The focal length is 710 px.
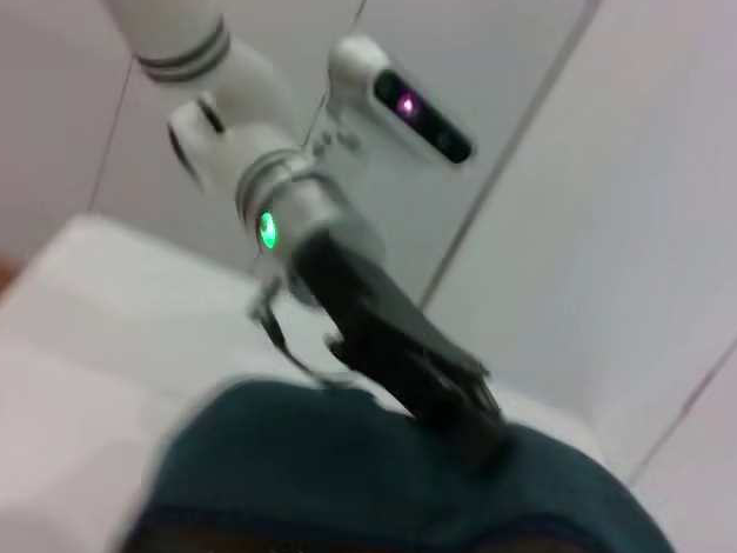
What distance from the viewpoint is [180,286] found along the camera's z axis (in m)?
0.71

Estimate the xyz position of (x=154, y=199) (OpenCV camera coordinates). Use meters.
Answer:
(-0.409, -0.147, 1.371)

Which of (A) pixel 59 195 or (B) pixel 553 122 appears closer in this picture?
(B) pixel 553 122

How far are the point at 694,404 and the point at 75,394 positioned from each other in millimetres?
512

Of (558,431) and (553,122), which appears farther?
(553,122)

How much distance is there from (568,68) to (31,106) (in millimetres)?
936

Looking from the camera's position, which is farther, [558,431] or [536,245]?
[536,245]

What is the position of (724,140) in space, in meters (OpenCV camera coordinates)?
(0.345, -0.132, 0.693)

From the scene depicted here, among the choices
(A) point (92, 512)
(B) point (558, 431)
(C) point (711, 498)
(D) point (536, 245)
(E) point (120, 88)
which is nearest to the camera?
(A) point (92, 512)

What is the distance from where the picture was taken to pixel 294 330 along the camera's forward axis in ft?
2.42

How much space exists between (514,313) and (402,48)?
48.0 centimetres

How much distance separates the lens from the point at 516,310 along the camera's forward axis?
1.00 m

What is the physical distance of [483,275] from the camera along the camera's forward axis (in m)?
1.14

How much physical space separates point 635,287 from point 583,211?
18.0 cm

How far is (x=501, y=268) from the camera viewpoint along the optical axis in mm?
1084

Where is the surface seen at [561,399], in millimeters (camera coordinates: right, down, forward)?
(222, 142, 822)

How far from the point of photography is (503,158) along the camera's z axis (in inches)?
48.06

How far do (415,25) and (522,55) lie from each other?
7.02 inches

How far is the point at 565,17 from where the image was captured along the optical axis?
1.11 metres

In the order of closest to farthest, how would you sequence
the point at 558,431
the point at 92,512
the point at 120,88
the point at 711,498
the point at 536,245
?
the point at 92,512 → the point at 711,498 → the point at 558,431 → the point at 536,245 → the point at 120,88

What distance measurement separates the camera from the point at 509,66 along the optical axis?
1157 mm

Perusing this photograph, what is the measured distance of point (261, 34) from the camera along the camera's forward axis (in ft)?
3.89

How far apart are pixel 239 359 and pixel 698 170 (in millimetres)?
490
